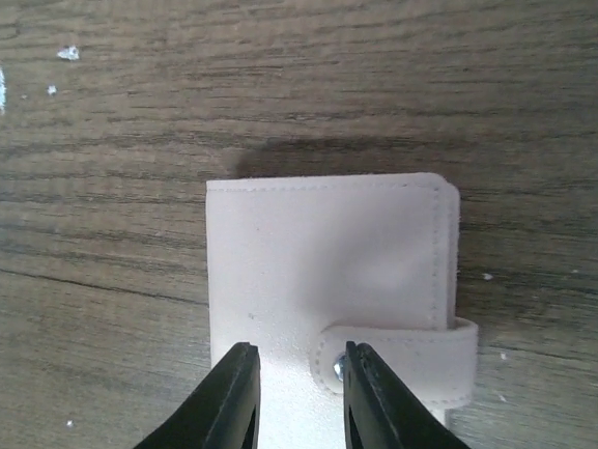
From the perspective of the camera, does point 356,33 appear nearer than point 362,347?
No

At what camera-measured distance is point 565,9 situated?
11.0 cm

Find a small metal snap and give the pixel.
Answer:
[338, 365]

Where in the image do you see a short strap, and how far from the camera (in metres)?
[411,362], 0.110 metres

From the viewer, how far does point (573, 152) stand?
113mm

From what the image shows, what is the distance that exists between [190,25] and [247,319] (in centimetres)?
10.4

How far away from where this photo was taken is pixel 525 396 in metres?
0.12

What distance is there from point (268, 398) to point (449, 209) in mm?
77

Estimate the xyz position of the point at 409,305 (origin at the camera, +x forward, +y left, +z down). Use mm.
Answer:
(110, -30, 22)

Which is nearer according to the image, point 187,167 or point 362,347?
point 362,347

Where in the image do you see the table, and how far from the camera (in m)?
(90,129), 0.157 m

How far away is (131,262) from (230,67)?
0.08 metres

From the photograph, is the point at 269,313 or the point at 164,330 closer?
the point at 269,313

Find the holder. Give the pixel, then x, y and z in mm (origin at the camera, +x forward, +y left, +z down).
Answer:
[328,253], at (114, -8, 8)

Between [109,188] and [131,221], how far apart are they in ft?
0.05

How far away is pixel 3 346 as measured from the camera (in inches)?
7.18

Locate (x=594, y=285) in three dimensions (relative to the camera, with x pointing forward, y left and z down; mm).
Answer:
(114, -84, 17)

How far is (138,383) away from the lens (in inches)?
6.41

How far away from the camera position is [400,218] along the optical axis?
109 mm

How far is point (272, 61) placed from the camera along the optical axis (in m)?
0.13

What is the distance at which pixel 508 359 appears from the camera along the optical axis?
12.3cm
